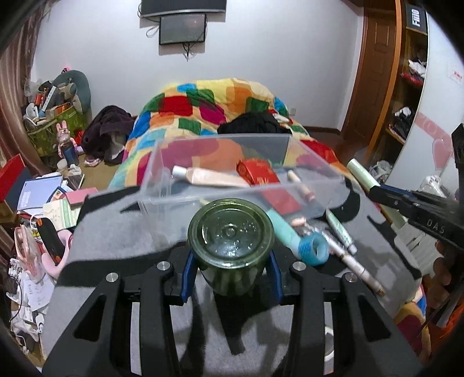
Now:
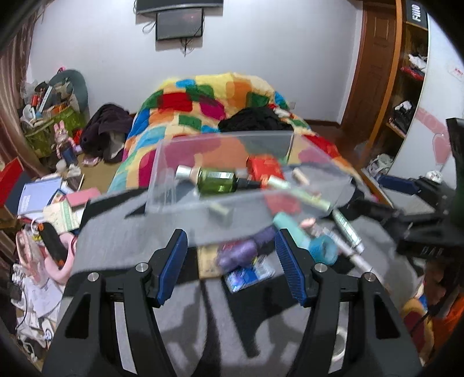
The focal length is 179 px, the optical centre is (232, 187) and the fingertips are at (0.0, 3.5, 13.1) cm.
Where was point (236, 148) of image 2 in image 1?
[233, 151]
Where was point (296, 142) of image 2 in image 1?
[293, 145]
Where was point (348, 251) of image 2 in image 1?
[340, 252]
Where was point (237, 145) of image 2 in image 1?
[234, 147]
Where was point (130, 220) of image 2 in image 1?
[125, 215]
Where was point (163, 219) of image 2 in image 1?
[157, 214]
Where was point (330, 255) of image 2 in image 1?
[321, 254]
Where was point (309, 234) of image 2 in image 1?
[298, 233]
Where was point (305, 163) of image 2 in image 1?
[301, 166]
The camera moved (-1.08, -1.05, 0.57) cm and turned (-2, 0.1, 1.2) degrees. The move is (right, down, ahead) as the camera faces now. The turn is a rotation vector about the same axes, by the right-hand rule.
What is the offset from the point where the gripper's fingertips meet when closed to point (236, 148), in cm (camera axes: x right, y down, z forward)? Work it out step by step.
In image 1: (233, 151)
Lens distortion: small
Corrected for the turn = (233, 151) rotated by (2, -0.1, -1.2) degrees = (232, 144)
Shift in x = 232 − 236 = -4 px, too small to triangulate
Depth ≈ 31.2 cm
Right of the camera = (x − centre x) × depth ÷ focal length = (236 − 232) × 31.2 ÷ 179 = 0.7 cm
Down from the camera = (y − centre y) × depth ÷ focal length = (148 − 187) × 31.2 ÷ 179 = -6.8 cm
From the fingertips = (right, down, depth) − fingertips = (0.7, -6.8, 31.2) − (0.0, 3.5, 13.1) = (0.7, -10.3, 18.1) cm
Between the fingers? no
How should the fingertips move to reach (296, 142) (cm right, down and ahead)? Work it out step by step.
In image 1: (293, 145)
Lens distortion: small
Corrected for the turn = (293, 145) rotated by (2, -0.1, -1.2) degrees = (292, 137)
Shift in y = 137 − 142 = -5 px, too small to triangulate
Depth ≈ 32.4 cm
Right of the camera ≈ 12.6 cm
Down from the camera ≈ -8.8 cm
From the fingertips = (right, down, depth) − fingertips = (12.6, -8.8, 32.4) − (0.0, 3.5, 13.1) = (12.6, -12.3, 19.3) cm
Between the fingers? no
